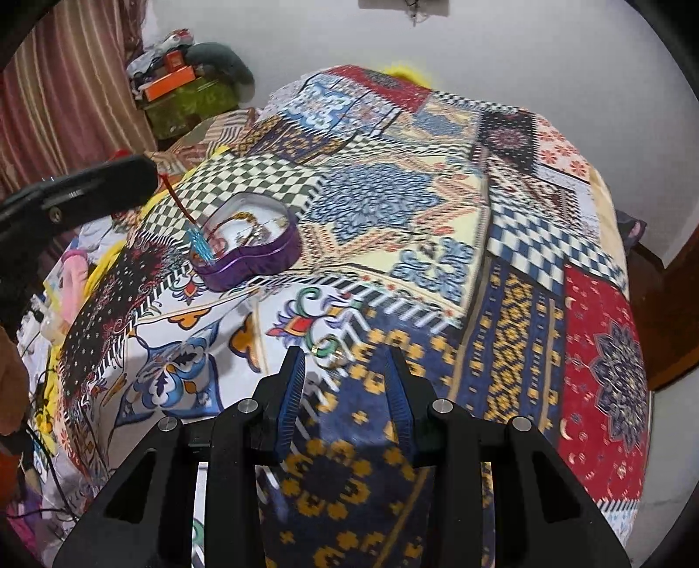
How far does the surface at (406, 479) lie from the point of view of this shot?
100 mm

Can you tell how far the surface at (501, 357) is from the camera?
146 mm

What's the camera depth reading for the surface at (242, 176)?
312 mm

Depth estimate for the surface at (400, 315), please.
159 mm

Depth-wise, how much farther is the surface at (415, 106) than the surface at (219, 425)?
443 mm

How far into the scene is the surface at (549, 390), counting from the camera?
130 mm

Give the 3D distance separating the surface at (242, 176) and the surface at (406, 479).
353 mm

